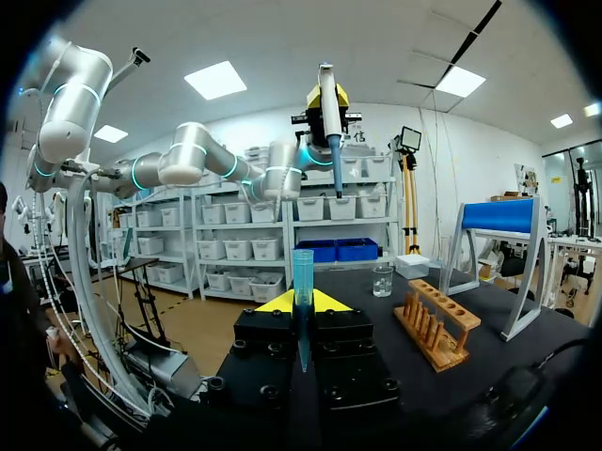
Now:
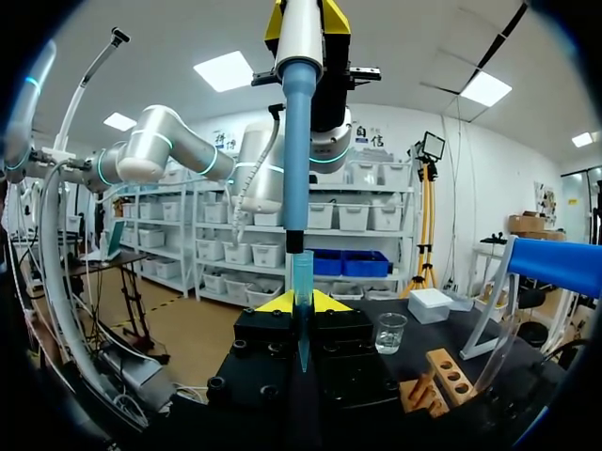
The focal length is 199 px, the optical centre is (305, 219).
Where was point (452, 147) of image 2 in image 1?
[431, 137]
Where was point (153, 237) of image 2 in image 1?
[153, 243]
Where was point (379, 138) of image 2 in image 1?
[361, 134]
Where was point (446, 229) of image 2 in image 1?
[429, 213]
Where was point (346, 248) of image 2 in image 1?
[338, 237]
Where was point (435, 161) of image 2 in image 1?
[413, 152]
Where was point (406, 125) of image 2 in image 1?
[386, 119]
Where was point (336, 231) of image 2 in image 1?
[327, 221]
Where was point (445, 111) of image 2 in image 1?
[422, 104]
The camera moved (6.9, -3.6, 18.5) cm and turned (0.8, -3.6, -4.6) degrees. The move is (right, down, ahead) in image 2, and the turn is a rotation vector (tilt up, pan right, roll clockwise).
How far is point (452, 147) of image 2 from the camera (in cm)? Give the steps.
Same point in image 1: (431, 137)
Lens distortion: too large to triangulate
Depth by eye ≈ 207.6 cm
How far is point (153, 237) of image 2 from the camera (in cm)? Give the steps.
Same point in image 1: (153, 243)
Lens distortion: too large to triangulate
Depth by eye ≈ 232.1 cm
